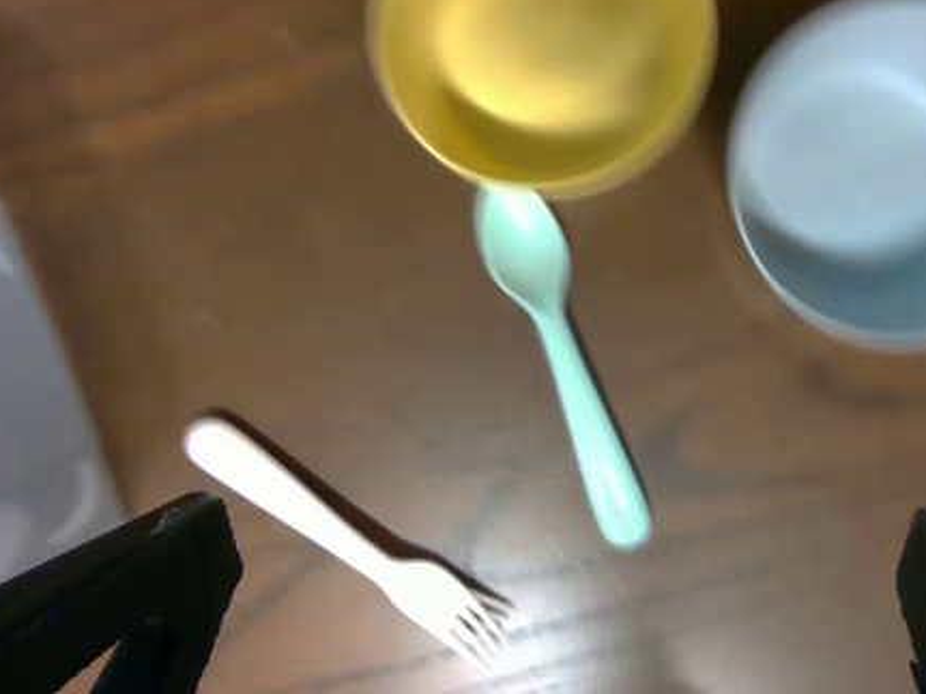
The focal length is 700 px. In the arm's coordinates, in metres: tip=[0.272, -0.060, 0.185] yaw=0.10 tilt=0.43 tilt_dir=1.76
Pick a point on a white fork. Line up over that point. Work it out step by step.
White fork: at (450, 609)
Going straight down, the gripper lands at: (576, 387)
Error right in the image ≈ -0.054 m
Error up in the image ≈ -0.097 m
Image right, in the arm's axes = (cos(yaw), sin(yaw)) = (cos(0.10), sin(0.10)) = (0.995, 0.100)
Image up, in the arm's axes = (-sin(yaw), cos(yaw)) = (-0.100, 0.995)
Move = error right × image right + error up × image up = -0.054 × (0.995, 0.100) + (-0.097) × (-0.100, 0.995) = (-0.044, -0.102) m
Target = tip + move = (0.272, -0.060) + (-0.044, -0.102) = (0.228, -0.162) m
Length of the move = √((-0.044)² + (-0.102)²) = 0.111 m
Lined up already (within 0.02 m)? 0.111 ≥ 0.02, so no
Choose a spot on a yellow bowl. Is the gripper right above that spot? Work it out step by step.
Yellow bowl: at (542, 31)
Going straight down, the gripper lands at: (576, 387)
Error right in the image ≈ -0.015 m
Error up in the image ≈ 0.146 m
Image right, in the arm's axes = (cos(yaw), sin(yaw)) = (cos(0.10), sin(0.10)) = (0.995, 0.100)
Image up, in the arm's axes = (-sin(yaw), cos(yaw)) = (-0.100, 0.995)
Move = error right × image right + error up × image up = -0.015 × (0.995, 0.100) + 0.146 × (-0.100, 0.995) = (-0.030, 0.144) m
Target = tip + move = (0.272, -0.060) + (-0.030, 0.144) = (0.242, 0.084) m
Length of the move = √((-0.030)² + 0.144²) = 0.147 m
Lined up (within 0.02 m)? 0.147 ≥ 0.02, so no
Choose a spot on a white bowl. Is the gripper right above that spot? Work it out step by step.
White bowl: at (909, 185)
Going straight down, the gripper lands at: (576, 387)
Error right in the image ≈ 0.135 m
Error up in the image ≈ 0.084 m
Image right, in the arm's axes = (cos(yaw), sin(yaw)) = (cos(0.10), sin(0.10)) = (0.995, 0.100)
Image up, in the arm's axes = (-sin(yaw), cos(yaw)) = (-0.100, 0.995)
Move = error right × image right + error up × image up = 0.135 × (0.995, 0.100) + 0.084 × (-0.100, 0.995) = (0.126, 0.097) m
Target = tip + move = (0.272, -0.060) + (0.126, 0.097) = (0.398, 0.037) m
Length of the move = √(0.126² + 0.097²) = 0.159 m
Lined up (within 0.02 m)? 0.159 ≥ 0.02, so no
